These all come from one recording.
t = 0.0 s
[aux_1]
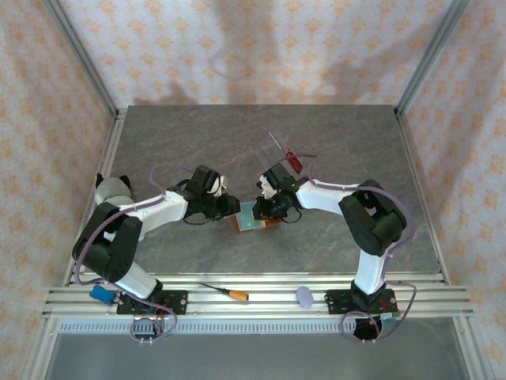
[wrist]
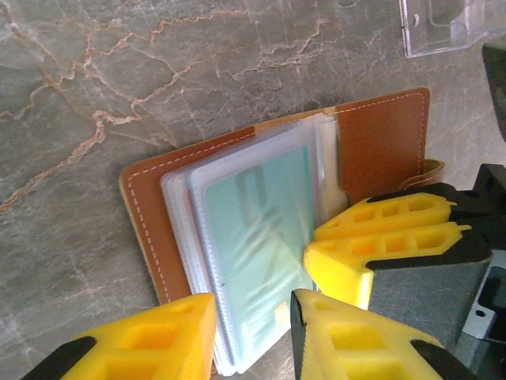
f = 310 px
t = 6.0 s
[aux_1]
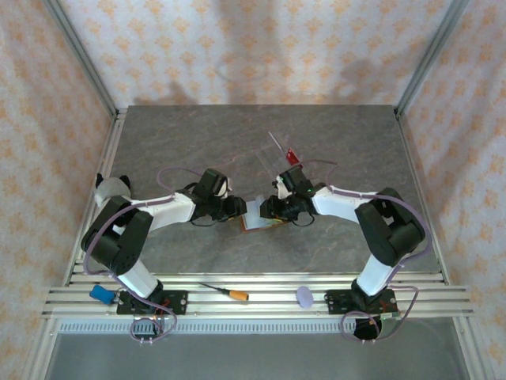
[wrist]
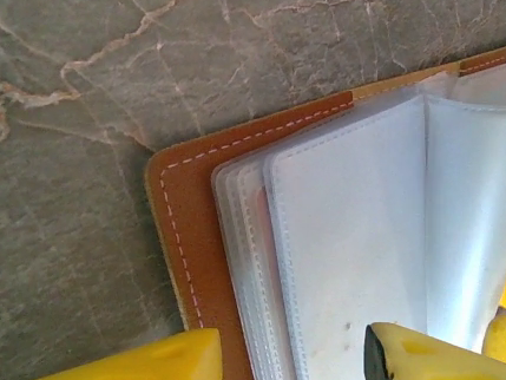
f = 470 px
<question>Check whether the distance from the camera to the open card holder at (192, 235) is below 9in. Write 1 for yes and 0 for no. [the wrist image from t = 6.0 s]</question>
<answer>1</answer>
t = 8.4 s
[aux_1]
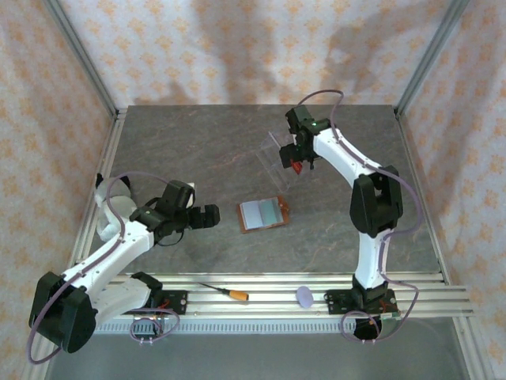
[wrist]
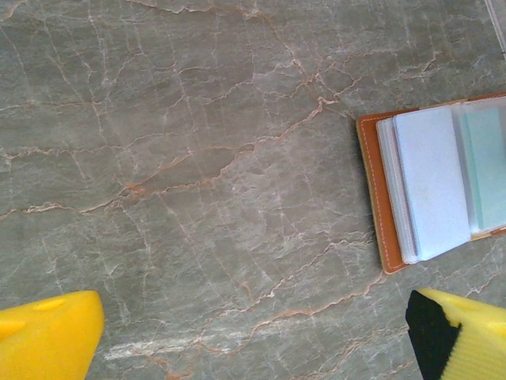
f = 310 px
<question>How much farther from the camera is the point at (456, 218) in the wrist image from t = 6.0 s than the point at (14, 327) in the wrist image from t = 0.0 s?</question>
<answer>1.1in</answer>
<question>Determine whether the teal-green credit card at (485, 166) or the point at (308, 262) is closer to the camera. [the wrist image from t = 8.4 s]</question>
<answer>the point at (308, 262)</answer>
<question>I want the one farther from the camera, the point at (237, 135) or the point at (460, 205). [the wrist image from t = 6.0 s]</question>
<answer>the point at (460, 205)</answer>
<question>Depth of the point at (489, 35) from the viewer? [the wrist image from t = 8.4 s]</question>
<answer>approximately 9.7in</answer>
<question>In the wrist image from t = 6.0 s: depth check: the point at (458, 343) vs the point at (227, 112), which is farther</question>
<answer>the point at (458, 343)</answer>
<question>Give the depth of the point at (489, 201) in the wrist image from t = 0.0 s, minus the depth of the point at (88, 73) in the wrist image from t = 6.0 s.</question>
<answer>1.9in</answer>
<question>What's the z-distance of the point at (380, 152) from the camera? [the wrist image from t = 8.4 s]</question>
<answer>approximately 7.8in</answer>
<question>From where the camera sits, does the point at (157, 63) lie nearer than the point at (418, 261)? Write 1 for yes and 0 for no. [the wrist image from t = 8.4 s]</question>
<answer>1</answer>
